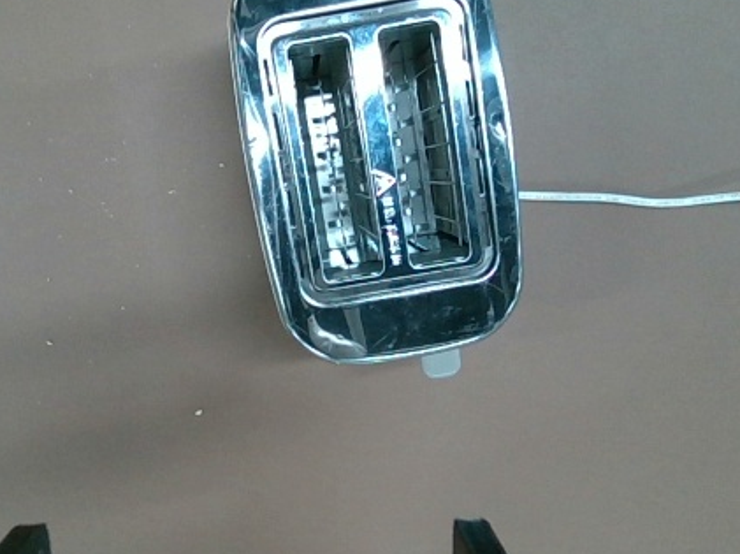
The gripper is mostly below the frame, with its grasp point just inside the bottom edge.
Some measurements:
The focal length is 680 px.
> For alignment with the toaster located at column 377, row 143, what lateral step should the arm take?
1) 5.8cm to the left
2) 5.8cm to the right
2
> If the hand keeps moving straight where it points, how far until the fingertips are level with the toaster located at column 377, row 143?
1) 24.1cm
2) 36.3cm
1
